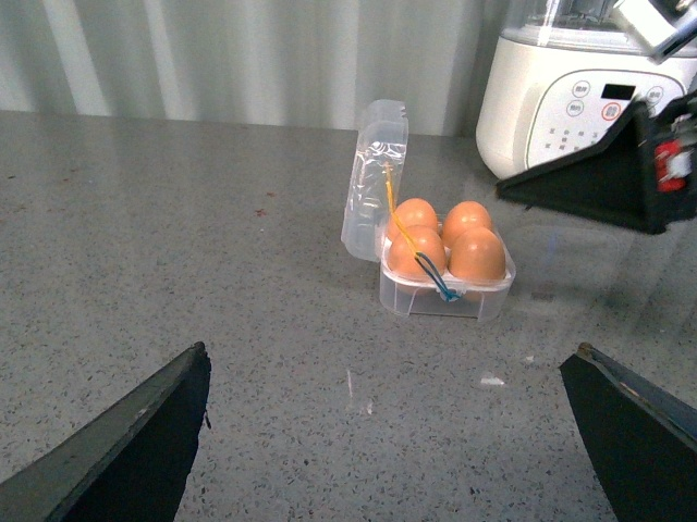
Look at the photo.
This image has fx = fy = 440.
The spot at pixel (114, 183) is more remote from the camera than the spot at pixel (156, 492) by 432 mm.
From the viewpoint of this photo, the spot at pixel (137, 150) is 613 mm away.
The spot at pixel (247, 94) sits 728 mm from the camera.
